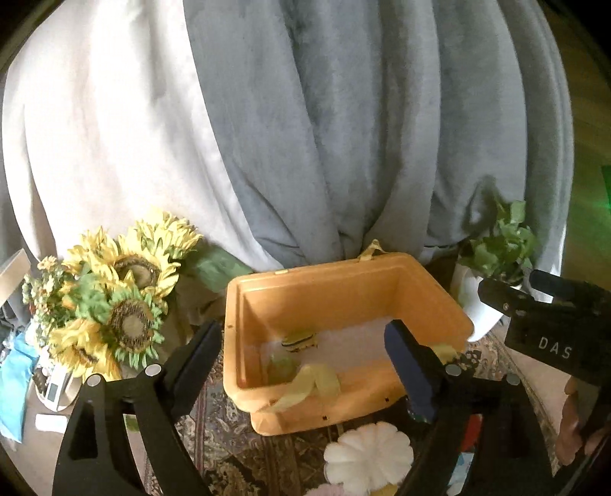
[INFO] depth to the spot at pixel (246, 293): 33.4 centimetres.
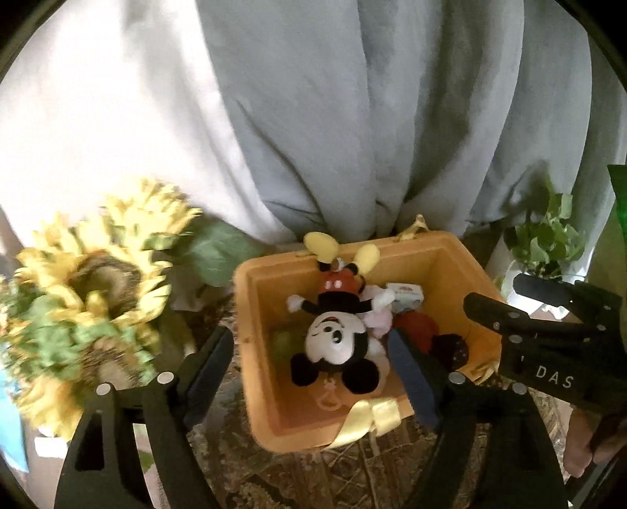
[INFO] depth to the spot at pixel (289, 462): 22.1 centimetres.
